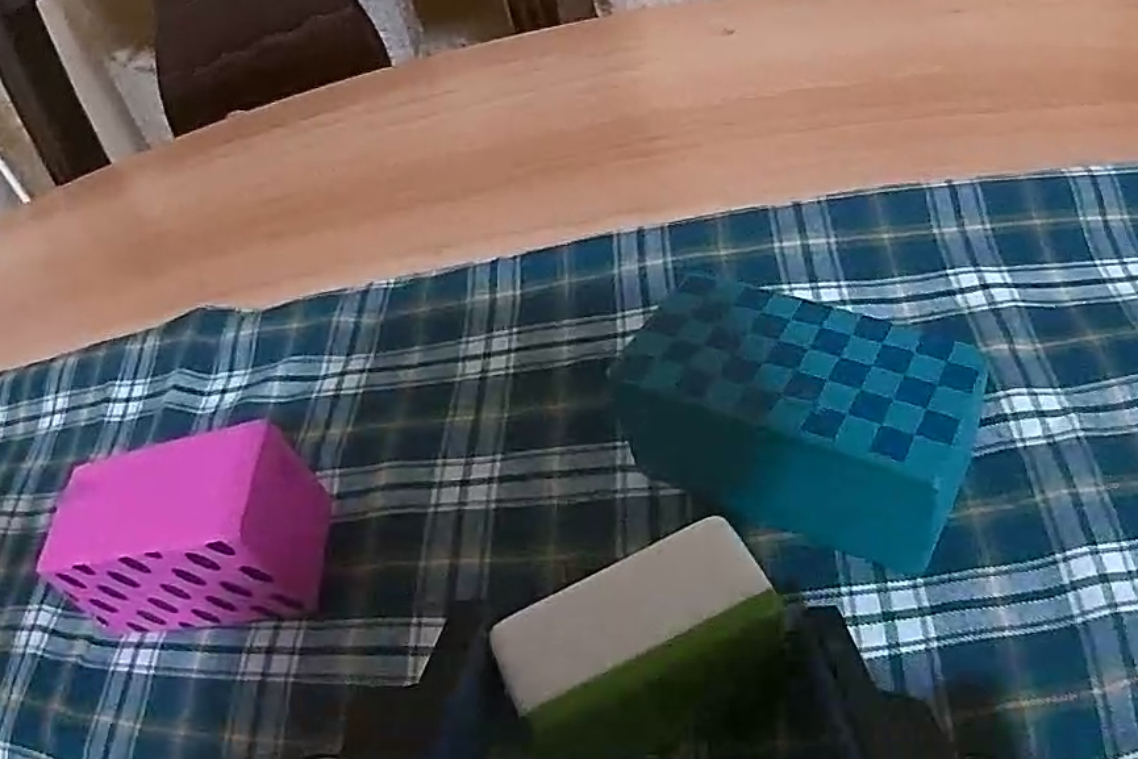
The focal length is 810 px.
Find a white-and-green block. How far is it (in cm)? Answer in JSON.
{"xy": [657, 646], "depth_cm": 10.4}
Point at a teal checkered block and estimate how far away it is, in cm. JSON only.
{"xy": [818, 420], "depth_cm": 12.2}
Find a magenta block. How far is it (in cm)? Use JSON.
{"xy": [190, 533], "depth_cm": 13.2}
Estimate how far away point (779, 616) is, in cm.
10.7
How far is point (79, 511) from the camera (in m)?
0.142
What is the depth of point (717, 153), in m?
0.230
